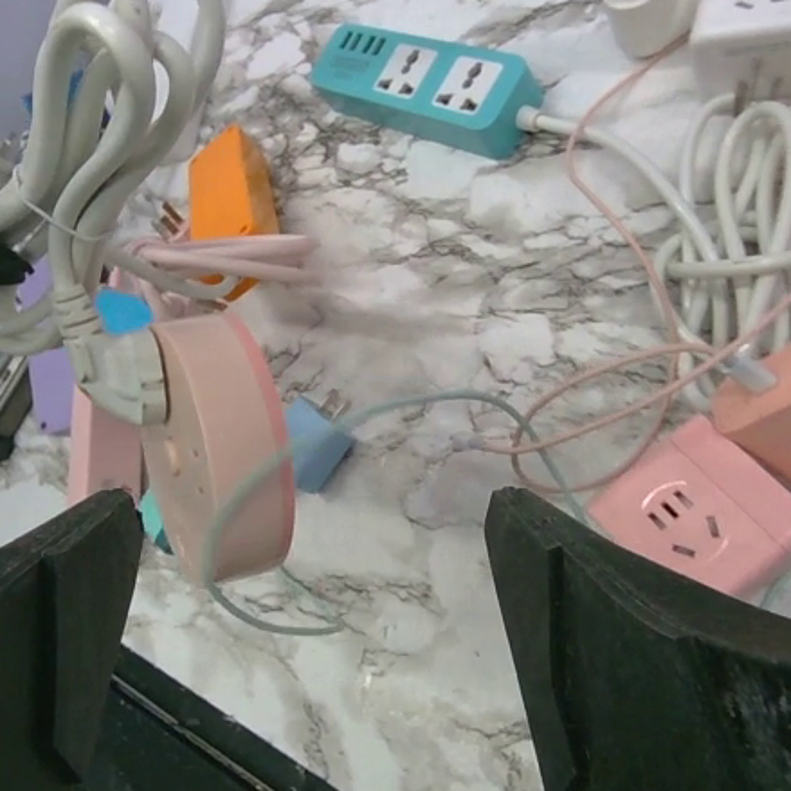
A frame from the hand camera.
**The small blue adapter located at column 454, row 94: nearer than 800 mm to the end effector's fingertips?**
Yes

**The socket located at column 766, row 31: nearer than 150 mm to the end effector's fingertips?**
No

